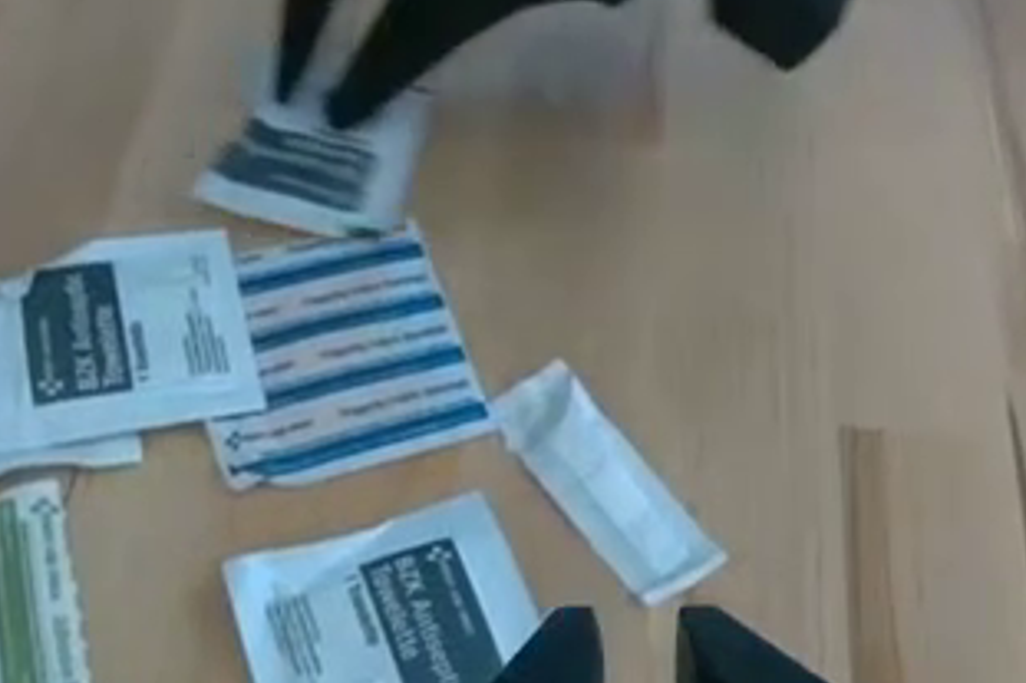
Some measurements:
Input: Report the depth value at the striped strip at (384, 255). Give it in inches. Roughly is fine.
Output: 10 in
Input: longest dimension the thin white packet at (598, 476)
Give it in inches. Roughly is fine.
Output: 2 in
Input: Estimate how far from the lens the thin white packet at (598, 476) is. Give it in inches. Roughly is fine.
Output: 9 in
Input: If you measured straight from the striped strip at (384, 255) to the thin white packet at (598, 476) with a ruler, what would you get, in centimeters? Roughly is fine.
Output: 8 cm
